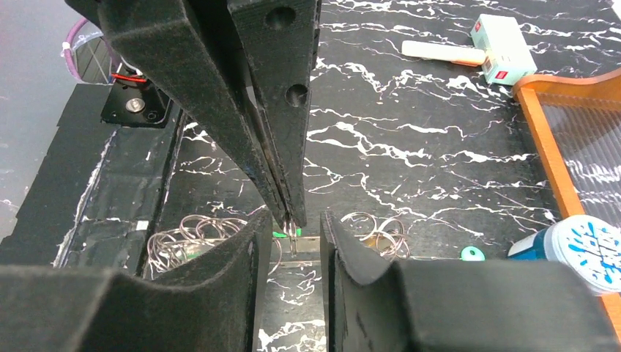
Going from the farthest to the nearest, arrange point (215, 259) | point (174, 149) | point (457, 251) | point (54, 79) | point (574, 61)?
1. point (574, 61)
2. point (54, 79)
3. point (174, 149)
4. point (457, 251)
5. point (215, 259)

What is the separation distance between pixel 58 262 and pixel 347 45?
42.2 centimetres

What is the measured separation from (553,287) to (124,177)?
1.189 ft

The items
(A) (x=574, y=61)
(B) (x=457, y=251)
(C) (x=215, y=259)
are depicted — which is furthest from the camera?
(A) (x=574, y=61)

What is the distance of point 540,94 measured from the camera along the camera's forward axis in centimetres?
41.8

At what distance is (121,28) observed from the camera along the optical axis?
75 mm

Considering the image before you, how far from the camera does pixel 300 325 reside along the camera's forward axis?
27.0cm

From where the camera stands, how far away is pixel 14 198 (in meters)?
0.30

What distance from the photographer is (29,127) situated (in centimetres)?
33.7

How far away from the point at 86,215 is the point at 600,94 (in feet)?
2.05

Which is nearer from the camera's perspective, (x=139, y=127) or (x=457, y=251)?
(x=457, y=251)

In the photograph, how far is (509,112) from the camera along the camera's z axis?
423 millimetres

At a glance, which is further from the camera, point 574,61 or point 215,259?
point 574,61

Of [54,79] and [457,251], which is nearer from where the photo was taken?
[457,251]

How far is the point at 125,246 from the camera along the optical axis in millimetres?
290

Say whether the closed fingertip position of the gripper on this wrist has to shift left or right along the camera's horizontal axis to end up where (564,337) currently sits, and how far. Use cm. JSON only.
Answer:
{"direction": "right", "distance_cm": 3.1}

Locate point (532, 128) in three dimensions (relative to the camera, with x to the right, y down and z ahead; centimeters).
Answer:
(27.4, -6.2, 38.9)

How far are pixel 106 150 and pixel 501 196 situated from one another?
435 mm

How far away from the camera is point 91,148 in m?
0.33

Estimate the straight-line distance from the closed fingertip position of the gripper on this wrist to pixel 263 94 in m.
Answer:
0.06

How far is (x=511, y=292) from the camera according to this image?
3.2cm

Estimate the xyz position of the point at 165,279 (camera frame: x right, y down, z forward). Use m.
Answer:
(-0.033, 0.023, 0.071)

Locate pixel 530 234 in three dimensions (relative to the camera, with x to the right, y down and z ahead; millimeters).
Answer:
(235, 59, 337)

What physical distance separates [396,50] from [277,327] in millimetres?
399

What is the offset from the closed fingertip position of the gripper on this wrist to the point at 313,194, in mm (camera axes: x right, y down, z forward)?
(11, -1, 184)

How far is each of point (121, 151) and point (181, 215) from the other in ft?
0.34

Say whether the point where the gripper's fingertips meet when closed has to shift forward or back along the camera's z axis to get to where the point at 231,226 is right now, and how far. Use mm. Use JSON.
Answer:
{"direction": "forward", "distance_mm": 158}
